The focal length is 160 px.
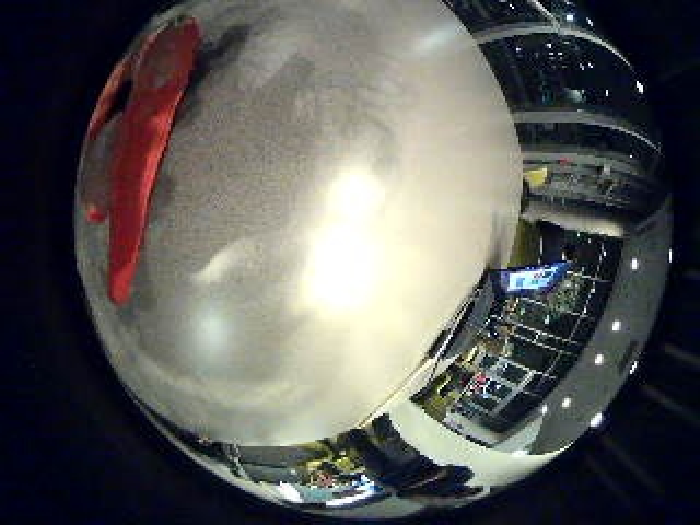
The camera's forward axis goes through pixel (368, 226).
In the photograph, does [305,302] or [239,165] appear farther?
[305,302]

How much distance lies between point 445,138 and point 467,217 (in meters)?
0.125

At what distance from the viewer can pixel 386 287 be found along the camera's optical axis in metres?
0.145

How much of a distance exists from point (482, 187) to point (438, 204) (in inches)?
6.10

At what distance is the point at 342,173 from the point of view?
0.340 ft

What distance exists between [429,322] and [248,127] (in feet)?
0.985

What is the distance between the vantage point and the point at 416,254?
0.538ft

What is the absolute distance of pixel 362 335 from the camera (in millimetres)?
138

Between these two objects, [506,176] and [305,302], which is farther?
[506,176]

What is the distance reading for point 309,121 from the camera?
0.279 ft

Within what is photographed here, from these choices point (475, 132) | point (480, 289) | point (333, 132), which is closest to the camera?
point (333, 132)

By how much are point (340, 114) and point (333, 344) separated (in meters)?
0.179

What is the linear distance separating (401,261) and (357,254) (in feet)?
0.168

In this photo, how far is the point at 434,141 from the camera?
0.156 m

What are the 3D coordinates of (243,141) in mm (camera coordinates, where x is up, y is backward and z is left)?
(41, -66, 67)

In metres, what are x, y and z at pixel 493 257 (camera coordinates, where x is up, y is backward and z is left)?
(-0.107, -0.400, -0.352)

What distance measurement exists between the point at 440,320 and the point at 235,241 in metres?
0.306

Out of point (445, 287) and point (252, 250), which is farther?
point (445, 287)

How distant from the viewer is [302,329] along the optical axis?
10.1 centimetres

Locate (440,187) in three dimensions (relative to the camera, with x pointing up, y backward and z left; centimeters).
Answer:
(3.7, -17.2, -7.7)

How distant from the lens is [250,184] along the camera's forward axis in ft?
0.239

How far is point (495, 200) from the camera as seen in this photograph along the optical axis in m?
0.328

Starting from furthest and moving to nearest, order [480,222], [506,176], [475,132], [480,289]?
[506,176] → [480,289] → [480,222] → [475,132]
